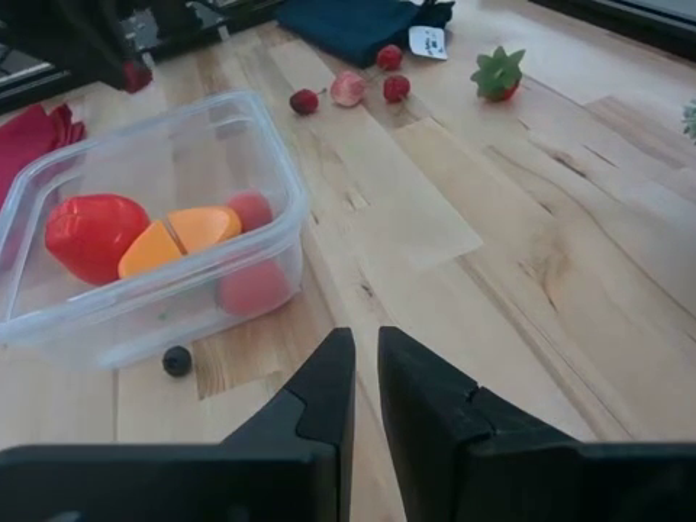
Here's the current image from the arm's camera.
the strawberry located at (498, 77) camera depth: 355 mm
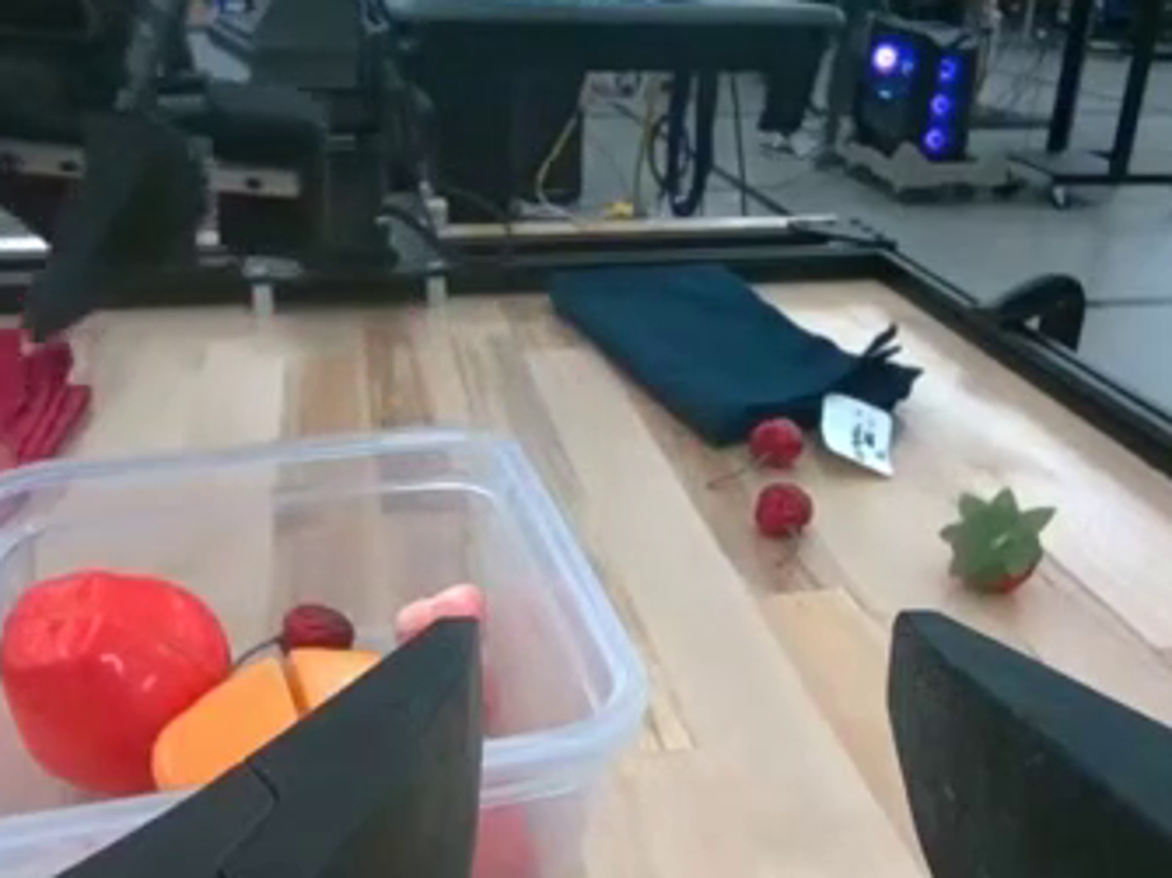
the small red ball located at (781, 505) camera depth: 462 mm
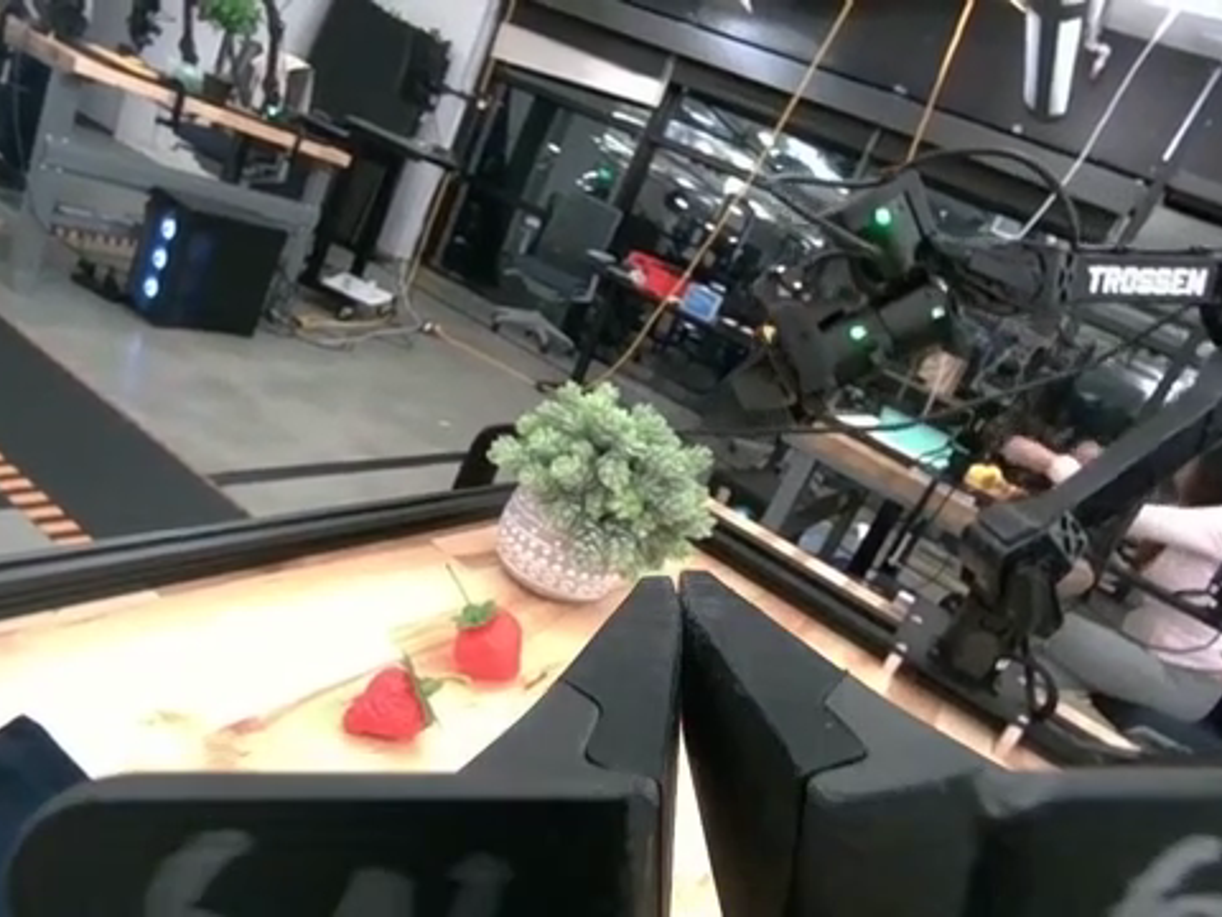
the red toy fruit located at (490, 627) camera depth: 442 mm
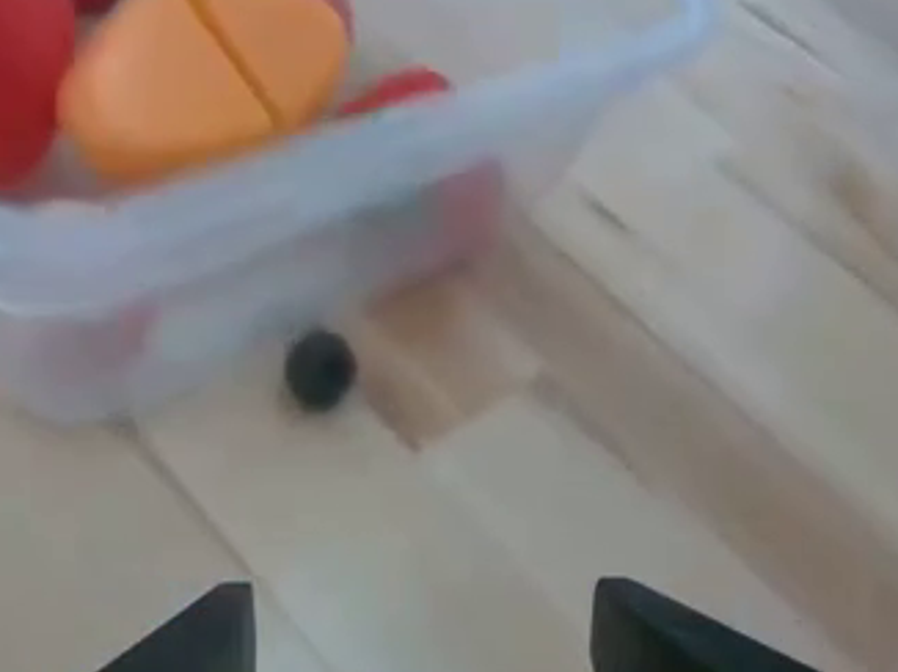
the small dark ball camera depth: 186 mm
